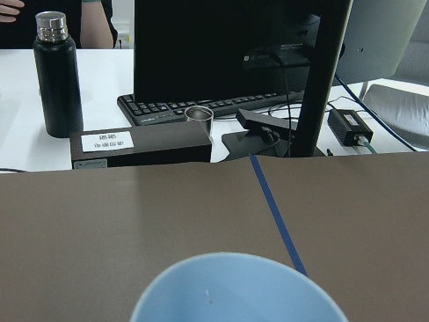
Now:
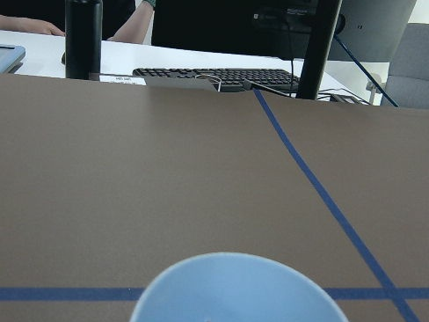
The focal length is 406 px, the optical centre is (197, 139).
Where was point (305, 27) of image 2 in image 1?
[301, 59]
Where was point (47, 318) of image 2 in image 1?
out of view
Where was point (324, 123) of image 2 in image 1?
[328, 200]
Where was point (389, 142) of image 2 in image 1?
[398, 222]
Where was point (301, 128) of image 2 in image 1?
[304, 216]
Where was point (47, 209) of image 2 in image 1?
out of view
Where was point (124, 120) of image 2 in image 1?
[112, 239]
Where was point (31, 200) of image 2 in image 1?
out of view
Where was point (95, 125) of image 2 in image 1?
[81, 257]
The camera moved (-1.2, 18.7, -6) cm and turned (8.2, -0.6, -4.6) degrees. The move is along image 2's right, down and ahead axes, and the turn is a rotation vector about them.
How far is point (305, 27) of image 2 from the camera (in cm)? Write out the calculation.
In image 1: (301, 59)
Lens distortion: small
Corrected for the turn = (301, 59) rotated by (-8.2, 0.6, 4.6) degrees = (308, 126)
Parallax in y = 126 - 27 = 99 px
Pixels from centre = 126 - 139 = -13 px
Depth = (focal length * move down - pixels from centre * move ahead) / parallax = (406 * 18.7 - (-13) * (-6)) / 99 = (7592.2 - 78) / 99 = 7514.2 / 99 = 75.9 cm
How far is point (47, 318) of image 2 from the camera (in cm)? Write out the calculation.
In image 1: out of view, so can't triangulate
Depth ≈ 22.9 cm
